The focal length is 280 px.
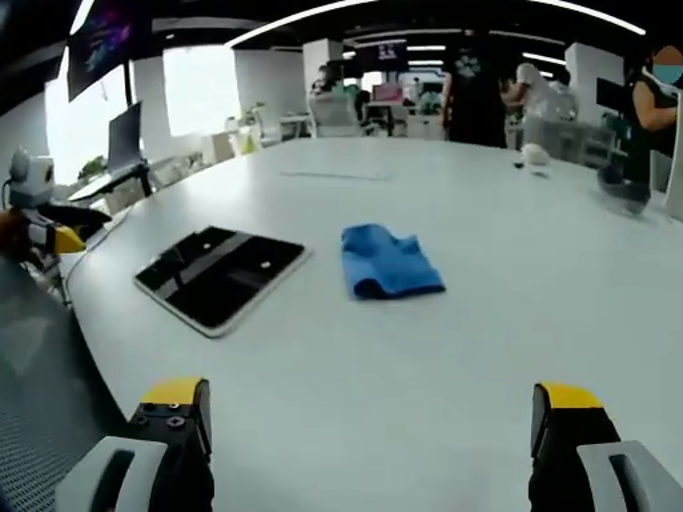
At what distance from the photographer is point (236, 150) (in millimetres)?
4372

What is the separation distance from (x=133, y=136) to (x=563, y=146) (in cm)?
307.0

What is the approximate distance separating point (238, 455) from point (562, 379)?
0.231 meters

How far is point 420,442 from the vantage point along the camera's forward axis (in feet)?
0.446

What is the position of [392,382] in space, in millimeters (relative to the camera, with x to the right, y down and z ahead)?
(34, 87, 177)

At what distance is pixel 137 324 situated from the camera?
0.245 metres

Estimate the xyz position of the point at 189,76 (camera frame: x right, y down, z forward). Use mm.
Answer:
(-2990, -3433, 4013)

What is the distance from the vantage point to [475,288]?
0.249m

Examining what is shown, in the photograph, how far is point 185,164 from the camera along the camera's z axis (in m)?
4.459

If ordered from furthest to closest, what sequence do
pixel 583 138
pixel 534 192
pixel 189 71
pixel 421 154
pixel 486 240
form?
pixel 189 71 → pixel 583 138 → pixel 421 154 → pixel 534 192 → pixel 486 240

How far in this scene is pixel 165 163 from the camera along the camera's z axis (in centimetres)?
200.5

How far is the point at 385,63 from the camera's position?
243.9 cm

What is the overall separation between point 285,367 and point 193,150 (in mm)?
5531

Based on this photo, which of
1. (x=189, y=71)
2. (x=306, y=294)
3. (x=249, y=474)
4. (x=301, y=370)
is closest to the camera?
(x=249, y=474)

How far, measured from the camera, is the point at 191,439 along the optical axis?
0.062 metres

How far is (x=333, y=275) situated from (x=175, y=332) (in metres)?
0.176

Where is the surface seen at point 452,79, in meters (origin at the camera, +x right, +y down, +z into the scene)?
(0.664, -1.104, 1.395)

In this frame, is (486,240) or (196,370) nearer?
(196,370)

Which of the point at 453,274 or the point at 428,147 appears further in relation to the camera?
the point at 428,147

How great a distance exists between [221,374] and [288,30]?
6493 millimetres

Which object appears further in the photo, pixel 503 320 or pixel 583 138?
pixel 583 138

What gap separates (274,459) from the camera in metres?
0.134

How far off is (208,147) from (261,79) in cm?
218.7
